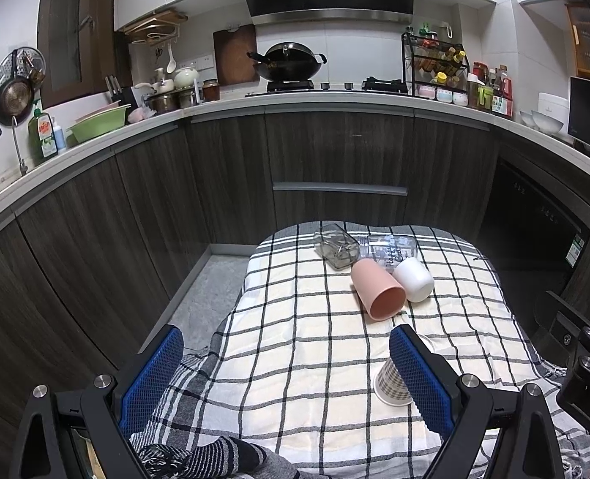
**Question:** what is distance of the point at (162,376) to the camera
(Unit: centimetres)
**Answer:** 7.9 cm

**Question:** Depth reading at the point at (277,367)? (Unit: centimetres)
**Answer:** 35.6 cm

**Question:** The point at (490,268) or the point at (132,245): which one is nearer the camera?
**Answer:** The point at (490,268)

**Question:** Under 300 cm from the camera, the point at (259,200)?
**Answer:** Yes

**Question:** What is the distance between the camera and the point at (476,316)? (Unit: centimetres)
**Answer:** 39.5 cm

**Question:** Tell me how far into the scene the point at (147,211) sits, measured from the camera. (Unit: centimetres)
**Answer:** 85.3 cm

**Question:** The point at (132,245) is how far from the point at (277,367)? (Unit: centimetres)
**Answer:** 70.8 cm

**Question:** Roughly how far is the point at (476,316) from the point at (490,268) in the actual scene? (Unit: centimetres)
**Answer:** 19.1 cm

